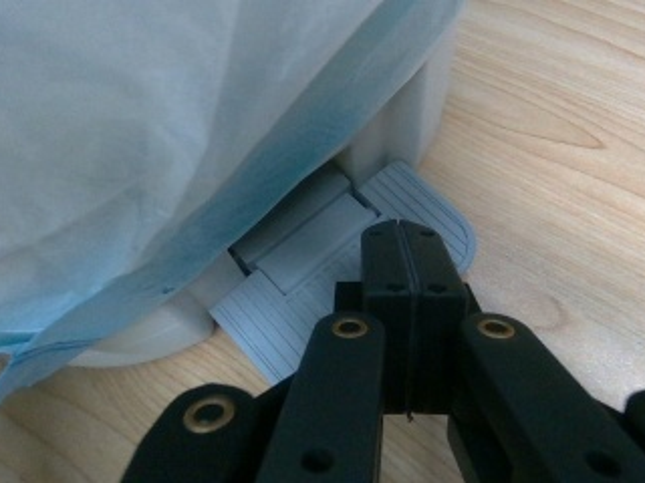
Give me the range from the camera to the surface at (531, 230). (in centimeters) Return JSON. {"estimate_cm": 12.7}
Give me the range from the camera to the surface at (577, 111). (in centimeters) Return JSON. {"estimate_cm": 14.6}
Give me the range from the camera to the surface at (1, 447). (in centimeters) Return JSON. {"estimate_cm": 12.0}
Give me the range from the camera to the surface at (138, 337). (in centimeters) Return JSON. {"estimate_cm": 10.3}
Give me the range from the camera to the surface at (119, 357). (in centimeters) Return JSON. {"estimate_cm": 11.0}
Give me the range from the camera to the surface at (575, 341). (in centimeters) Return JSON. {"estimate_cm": 10.9}
